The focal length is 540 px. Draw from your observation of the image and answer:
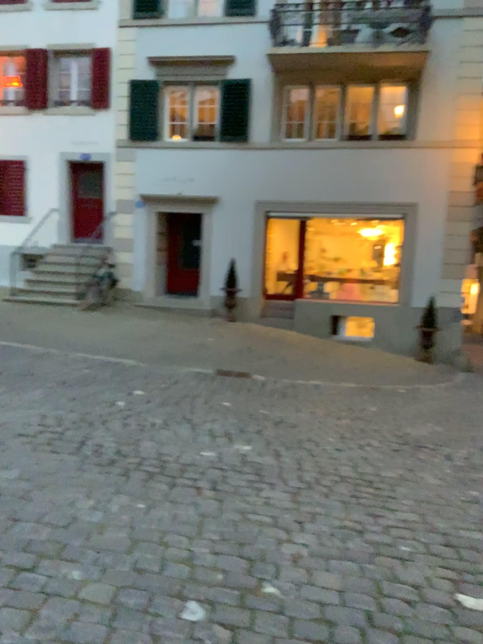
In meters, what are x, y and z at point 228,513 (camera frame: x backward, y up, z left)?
(-2.92, -1.08, 0.06)

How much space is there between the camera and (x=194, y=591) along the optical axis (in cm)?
218

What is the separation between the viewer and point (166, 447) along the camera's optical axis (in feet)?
12.8

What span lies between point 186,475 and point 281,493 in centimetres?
61

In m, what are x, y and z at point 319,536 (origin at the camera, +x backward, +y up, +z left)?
(-2.79, -1.15, -0.41)

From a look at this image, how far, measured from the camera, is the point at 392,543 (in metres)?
2.81

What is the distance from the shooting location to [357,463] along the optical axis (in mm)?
4055

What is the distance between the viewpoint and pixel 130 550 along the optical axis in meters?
2.41

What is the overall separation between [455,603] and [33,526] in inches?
76.5

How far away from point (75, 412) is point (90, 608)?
2.63m

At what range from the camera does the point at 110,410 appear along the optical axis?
4.70 meters

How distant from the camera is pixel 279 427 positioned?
4785 millimetres

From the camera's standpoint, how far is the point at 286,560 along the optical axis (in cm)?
250

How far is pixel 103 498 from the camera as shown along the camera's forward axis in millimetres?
2910

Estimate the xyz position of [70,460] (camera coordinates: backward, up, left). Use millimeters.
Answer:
(-3410, -924, 1081)
